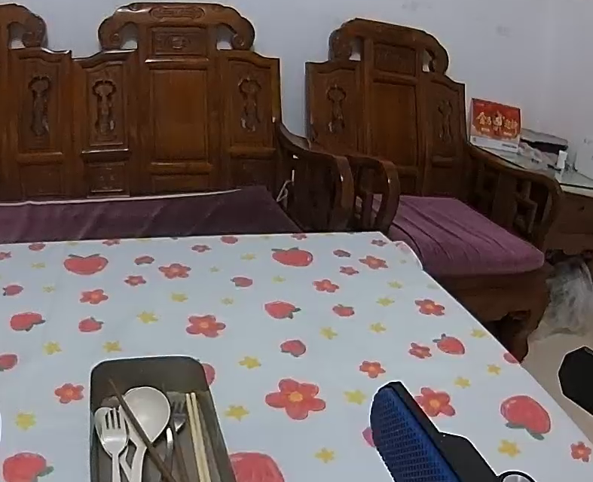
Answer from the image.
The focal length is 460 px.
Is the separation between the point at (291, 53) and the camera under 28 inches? Nope.
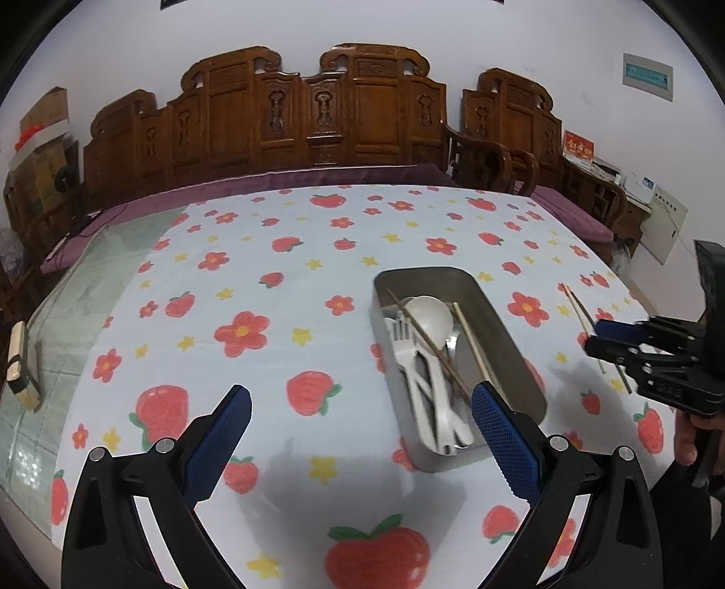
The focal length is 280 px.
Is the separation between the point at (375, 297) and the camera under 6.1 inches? Nope.
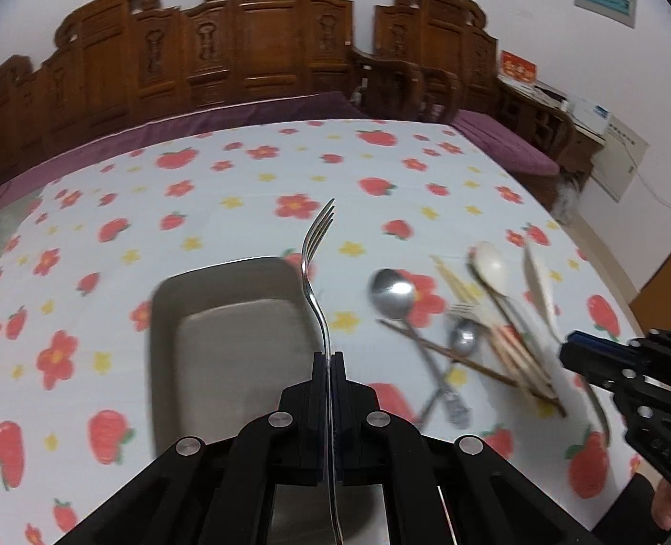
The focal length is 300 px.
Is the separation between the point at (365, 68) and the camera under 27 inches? Nope.
